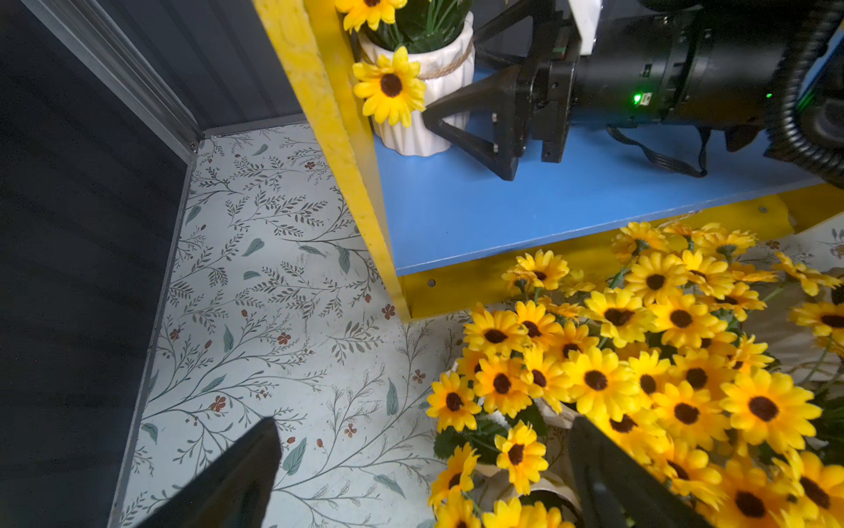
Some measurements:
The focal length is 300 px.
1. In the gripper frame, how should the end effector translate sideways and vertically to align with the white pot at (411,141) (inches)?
0.3 left, then 2.4 up
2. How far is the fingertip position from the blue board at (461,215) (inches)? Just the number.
6.7
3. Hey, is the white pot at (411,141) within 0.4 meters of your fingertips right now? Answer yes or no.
yes
